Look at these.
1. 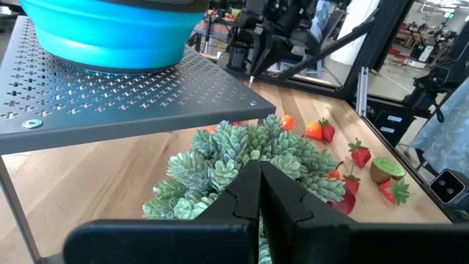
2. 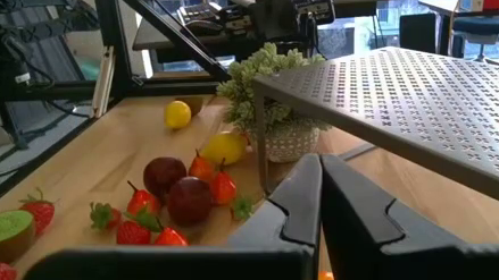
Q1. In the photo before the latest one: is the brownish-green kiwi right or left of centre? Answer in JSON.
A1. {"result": "right"}

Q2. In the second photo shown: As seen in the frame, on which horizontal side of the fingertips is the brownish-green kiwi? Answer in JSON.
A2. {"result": "left"}

